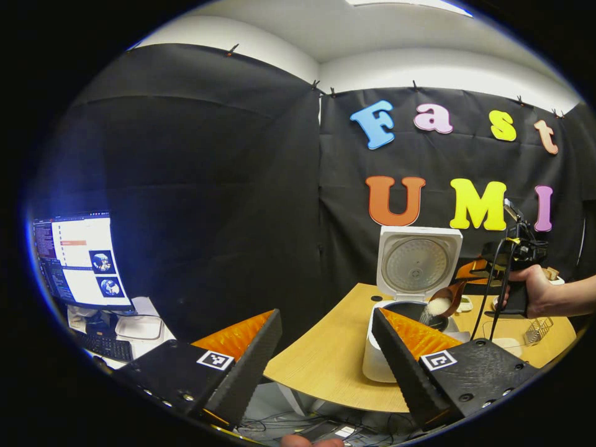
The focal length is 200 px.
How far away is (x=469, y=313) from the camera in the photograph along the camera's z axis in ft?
1.548

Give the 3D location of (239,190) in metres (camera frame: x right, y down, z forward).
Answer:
(-0.244, -0.149, 0.781)

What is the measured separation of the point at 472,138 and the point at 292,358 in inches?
54.12

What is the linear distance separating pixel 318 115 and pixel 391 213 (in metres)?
0.814

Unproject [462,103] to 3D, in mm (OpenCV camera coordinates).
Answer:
(898, -829, 637)

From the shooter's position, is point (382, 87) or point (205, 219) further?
point (382, 87)

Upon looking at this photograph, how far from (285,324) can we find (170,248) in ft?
2.520

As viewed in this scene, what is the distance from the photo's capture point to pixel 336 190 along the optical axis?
1.096m

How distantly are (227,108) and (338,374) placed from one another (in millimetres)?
1085

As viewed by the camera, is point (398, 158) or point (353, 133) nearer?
point (398, 158)

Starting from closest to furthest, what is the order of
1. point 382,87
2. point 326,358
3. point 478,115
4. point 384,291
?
1. point 326,358
2. point 384,291
3. point 478,115
4. point 382,87

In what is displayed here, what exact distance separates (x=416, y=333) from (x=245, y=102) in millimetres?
976

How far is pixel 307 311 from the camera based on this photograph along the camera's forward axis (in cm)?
111.9

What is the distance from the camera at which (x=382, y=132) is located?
0.954 metres

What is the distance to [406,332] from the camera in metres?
0.091

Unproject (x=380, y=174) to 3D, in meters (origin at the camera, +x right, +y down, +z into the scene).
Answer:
(0.442, -0.313, 0.990)

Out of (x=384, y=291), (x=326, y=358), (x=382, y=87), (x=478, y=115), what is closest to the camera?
(x=326, y=358)

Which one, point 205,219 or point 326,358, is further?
point 205,219

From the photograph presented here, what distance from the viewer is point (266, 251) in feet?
2.961

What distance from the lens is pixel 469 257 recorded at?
0.723m

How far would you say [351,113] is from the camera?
103.1 centimetres

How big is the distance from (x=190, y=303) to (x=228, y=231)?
1.189 feet

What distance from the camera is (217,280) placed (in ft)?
2.387
